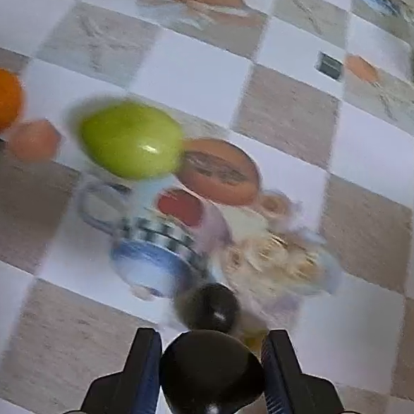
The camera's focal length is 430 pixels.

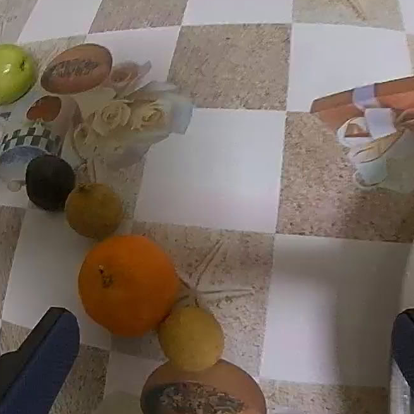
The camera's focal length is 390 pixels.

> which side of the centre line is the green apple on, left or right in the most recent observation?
left
